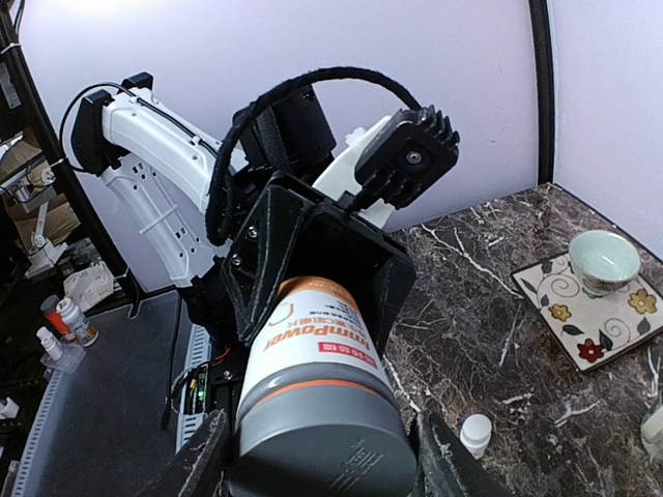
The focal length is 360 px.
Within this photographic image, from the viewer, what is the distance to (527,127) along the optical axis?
69.3 cm

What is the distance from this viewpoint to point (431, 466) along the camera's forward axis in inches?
2.85

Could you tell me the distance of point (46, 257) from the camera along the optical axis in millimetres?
1000

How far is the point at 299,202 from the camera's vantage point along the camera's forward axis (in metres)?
0.18

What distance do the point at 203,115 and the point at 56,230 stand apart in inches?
39.50

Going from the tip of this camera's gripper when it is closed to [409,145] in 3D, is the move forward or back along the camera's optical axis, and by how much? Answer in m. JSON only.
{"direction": "forward", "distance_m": 0.065}

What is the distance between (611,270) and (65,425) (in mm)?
944

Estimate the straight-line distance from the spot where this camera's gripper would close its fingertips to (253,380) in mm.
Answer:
26

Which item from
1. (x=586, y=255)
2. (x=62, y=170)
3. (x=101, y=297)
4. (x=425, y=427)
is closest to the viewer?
(x=425, y=427)

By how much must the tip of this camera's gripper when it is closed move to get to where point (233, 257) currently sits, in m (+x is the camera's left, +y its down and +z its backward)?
(0.050, -0.047, -0.103)

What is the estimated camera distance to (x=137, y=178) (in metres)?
0.40

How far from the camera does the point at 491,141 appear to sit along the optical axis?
69.6cm

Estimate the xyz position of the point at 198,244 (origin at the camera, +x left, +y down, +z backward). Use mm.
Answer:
(168, -6, -465)

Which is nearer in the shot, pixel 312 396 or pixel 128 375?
pixel 312 396

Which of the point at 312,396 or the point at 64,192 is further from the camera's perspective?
the point at 64,192

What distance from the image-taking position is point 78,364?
23.64 inches

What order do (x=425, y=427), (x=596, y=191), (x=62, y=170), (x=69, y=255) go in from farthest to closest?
(x=69, y=255) > (x=596, y=191) > (x=62, y=170) > (x=425, y=427)

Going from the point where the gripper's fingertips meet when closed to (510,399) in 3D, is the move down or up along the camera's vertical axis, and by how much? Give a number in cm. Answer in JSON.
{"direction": "down", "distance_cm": 12.9}

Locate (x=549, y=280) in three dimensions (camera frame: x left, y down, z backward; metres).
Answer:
(-0.356, 0.048, -0.476)

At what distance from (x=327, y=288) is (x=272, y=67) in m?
0.52

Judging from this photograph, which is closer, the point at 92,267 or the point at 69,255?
the point at 92,267

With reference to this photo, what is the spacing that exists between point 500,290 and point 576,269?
0.13 metres

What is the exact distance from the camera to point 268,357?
10.6 cm

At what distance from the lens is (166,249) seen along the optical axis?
0.45m

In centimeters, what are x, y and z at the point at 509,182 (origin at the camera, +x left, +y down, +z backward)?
(-44.7, -15.9, -75.8)

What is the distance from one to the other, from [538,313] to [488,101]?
1.509 ft

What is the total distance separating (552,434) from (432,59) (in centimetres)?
63.9
